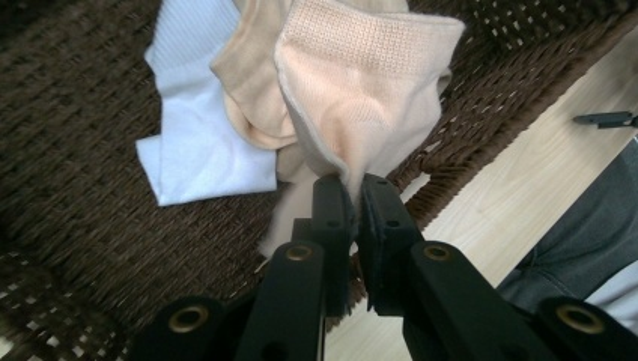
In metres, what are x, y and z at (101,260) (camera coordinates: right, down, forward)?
(-0.153, 0.057, 0.228)

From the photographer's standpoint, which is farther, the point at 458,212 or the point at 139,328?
the point at 458,212

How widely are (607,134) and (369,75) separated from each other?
0.37m

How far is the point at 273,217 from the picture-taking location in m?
0.25

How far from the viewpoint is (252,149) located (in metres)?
0.23

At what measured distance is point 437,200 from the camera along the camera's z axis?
6.59 inches

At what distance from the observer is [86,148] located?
0.22m

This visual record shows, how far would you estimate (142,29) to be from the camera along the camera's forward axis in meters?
0.23

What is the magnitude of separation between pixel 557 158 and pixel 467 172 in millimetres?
222

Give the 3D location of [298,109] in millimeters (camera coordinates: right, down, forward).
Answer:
(-6, -21, 97)

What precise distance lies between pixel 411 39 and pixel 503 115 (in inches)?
4.98

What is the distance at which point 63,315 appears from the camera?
0.638ft

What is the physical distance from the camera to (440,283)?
0.06m

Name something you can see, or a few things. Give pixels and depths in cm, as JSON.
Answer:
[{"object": "peach sock", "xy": [361, 98], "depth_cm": 10.5}]

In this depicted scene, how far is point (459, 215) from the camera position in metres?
0.30

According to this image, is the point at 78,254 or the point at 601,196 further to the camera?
the point at 601,196

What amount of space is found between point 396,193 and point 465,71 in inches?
9.32

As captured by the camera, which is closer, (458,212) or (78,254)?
(78,254)
